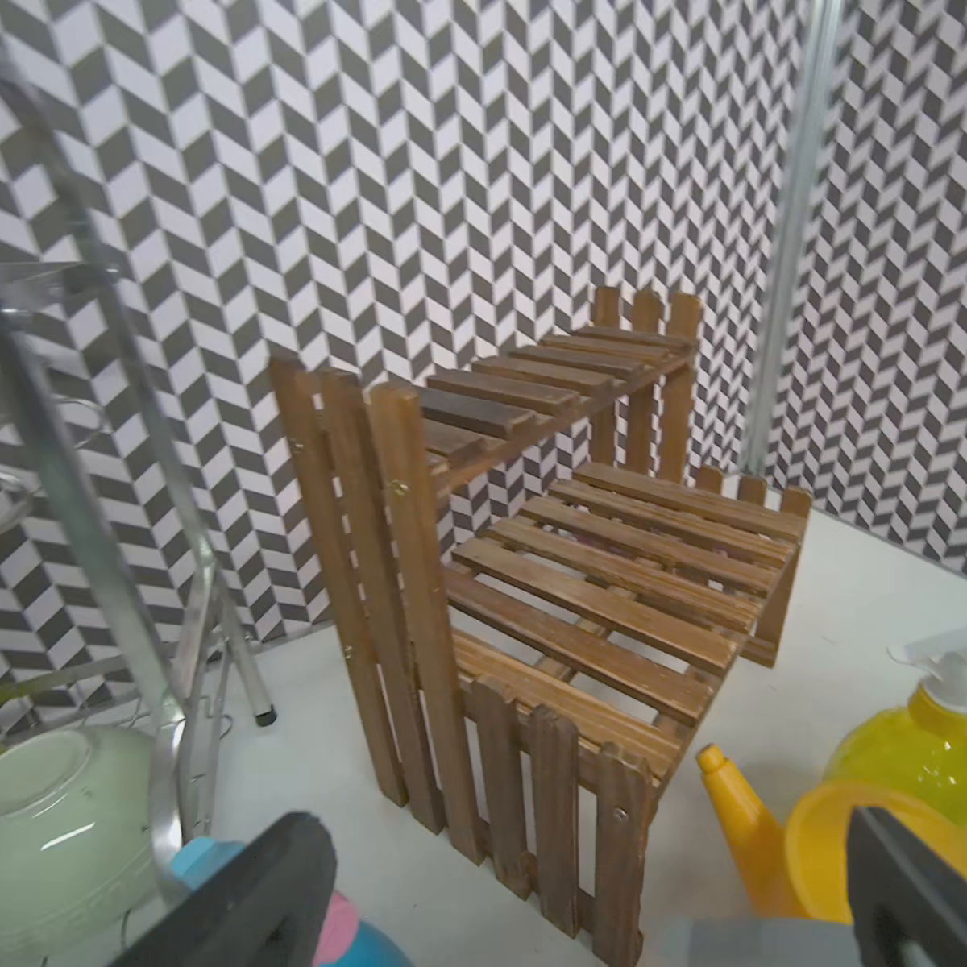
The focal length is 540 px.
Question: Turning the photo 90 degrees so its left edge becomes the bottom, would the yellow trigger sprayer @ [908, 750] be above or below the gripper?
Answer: above

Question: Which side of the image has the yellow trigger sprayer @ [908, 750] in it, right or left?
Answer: right

